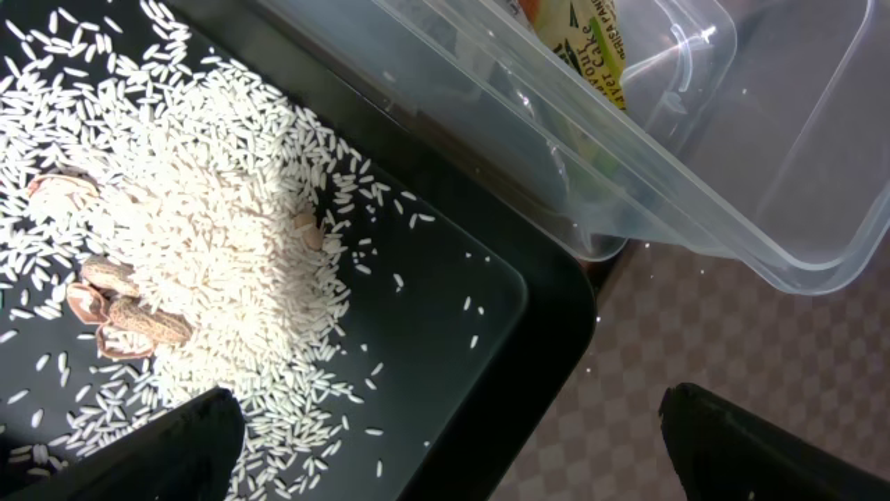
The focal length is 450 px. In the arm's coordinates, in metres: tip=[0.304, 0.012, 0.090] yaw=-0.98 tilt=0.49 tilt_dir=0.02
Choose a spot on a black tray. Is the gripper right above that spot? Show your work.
Black tray: pixel (462, 397)
Spot straight below the gripper: (380, 319)
Offset right in the picture ≈ 0.037 m
Offset up in the picture ≈ -0.037 m
Picture right, in the arm's axes = (cos(yaw), sin(yaw)) = (cos(-0.98), sin(-0.98)) = (0.557, -0.830)
Picture up, in the arm's axes = (-sin(yaw), cos(yaw)) = (0.830, 0.557)
Move = offset right × picture right + offset up × picture up = 0.037 × (0.557, -0.830) + (-0.037) × (0.830, 0.557) = (-0.010, -0.051) m
Target = tip + move = (0.304, 0.012) + (-0.010, -0.051) = (0.294, -0.039) m
Length of the move = √((-0.010)² + (-0.051)²) = 0.052 m
Lined up (within 0.02 m)? 0.052 ≥ 0.02, so no
